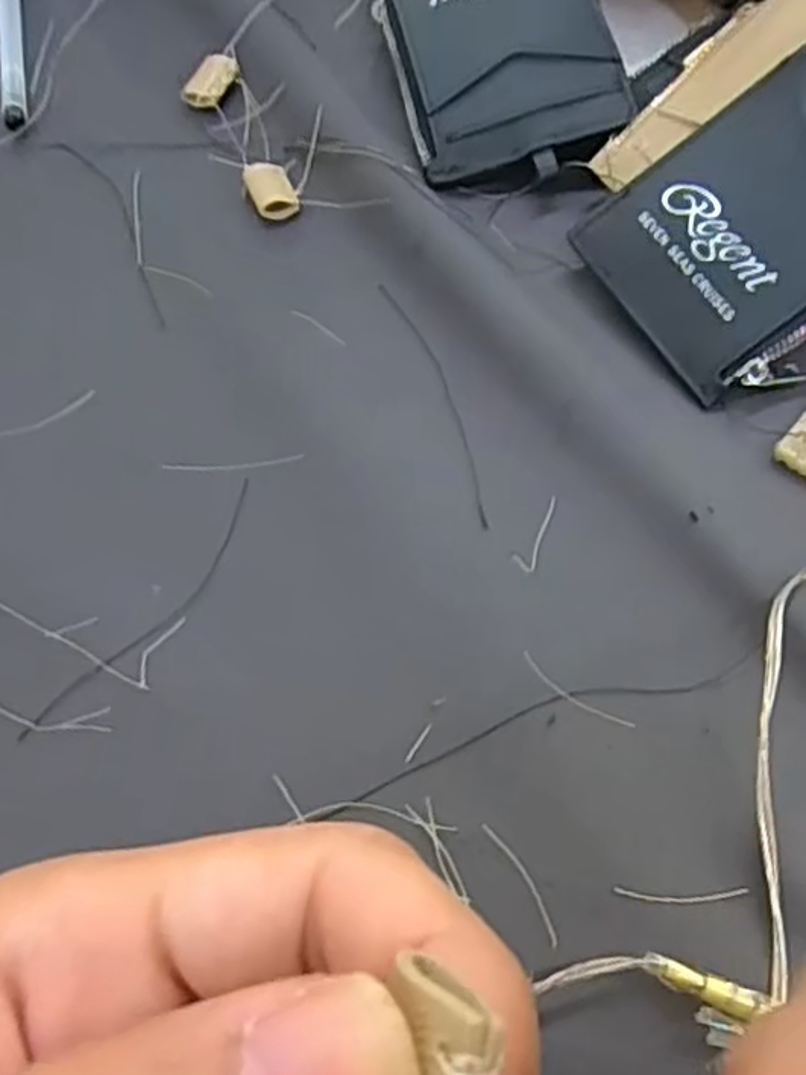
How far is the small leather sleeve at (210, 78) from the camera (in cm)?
32.2
